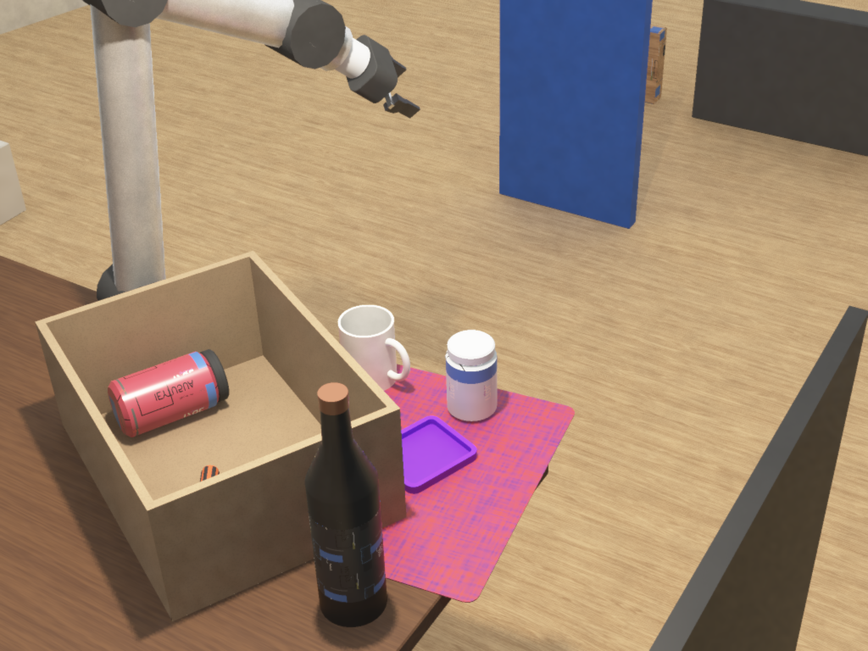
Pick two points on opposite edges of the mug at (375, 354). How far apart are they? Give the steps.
True span ≈ 11.8 cm
Edges: (357, 306), (388, 387)
Span in the image = √((388 − 357)² + (387 − 306)²) = 87 px
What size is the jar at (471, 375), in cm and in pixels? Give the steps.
True span ≈ 12.0 cm
Edges: (471, 330), (471, 420)
Span in the image = 420 − 330 = 90 px
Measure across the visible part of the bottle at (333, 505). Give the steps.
True span ≈ 7.4 cm
Edges: (307, 509), (379, 500)
Span in the image = √((379 − 307)² + (509 − 500)²) = 73 px
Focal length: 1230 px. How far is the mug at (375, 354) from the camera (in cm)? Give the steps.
Depth = focal length × true span ÷ span in the image = 1230 × 11.8 ÷ 87 = 166.8 cm
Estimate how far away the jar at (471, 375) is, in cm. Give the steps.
Depth = focal length × true span ÷ span in the image = 1230 × 12.0 ÷ 90 = 164.0 cm
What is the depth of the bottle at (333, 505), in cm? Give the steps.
Depth = focal length × true span ÷ span in the image = 1230 × 7.4 ÷ 73 = 124.7 cm
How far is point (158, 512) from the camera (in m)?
1.27
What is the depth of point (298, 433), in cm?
161.0
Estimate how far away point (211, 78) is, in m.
4.39
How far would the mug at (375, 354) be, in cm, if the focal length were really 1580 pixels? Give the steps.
Depth = focal length × true span ÷ span in the image = 1580 × 11.8 ÷ 87 = 214.3 cm
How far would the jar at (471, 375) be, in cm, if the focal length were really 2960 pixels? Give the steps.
Depth = focal length × true span ÷ span in the image = 2960 × 12.0 ÷ 90 = 394.7 cm
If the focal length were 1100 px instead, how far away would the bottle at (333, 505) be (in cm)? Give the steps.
Depth = focal length × true span ÷ span in the image = 1100 × 7.4 ÷ 73 = 111.5 cm
